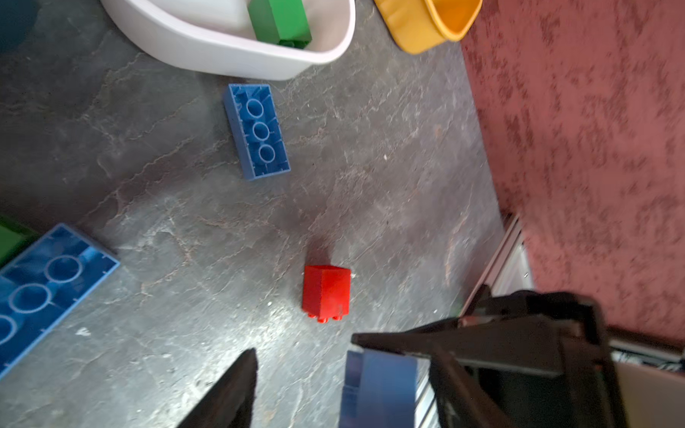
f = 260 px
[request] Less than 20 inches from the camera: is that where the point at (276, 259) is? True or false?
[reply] True.
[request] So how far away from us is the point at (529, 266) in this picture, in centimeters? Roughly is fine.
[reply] 62 centimeters.
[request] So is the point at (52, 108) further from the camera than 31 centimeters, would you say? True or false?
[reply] False.
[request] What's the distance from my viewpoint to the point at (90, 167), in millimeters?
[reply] 154 millimeters.
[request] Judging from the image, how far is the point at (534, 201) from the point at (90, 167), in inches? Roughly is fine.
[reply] 27 inches.
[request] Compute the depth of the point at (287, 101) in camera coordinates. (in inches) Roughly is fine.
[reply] 9 inches.
